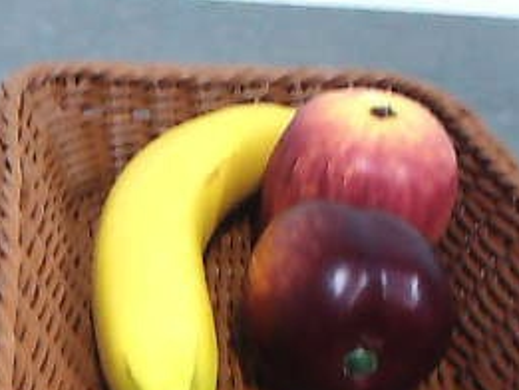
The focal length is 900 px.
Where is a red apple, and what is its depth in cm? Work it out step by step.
Pixel: (356, 146)
Endpoints: (272, 153), (456, 168)
Apparent span = √((456 - 272)² + (168 - 153)²) = 185 px
True span ≈ 6.4 cm
Depth = focal length · true span / apparent span = 900 · 6.4 / 185 = 31.1 cm
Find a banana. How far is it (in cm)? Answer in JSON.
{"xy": [183, 182], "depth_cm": 32.3}
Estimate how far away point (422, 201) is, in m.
0.307
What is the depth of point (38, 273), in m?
0.282
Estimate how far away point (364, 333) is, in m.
0.264
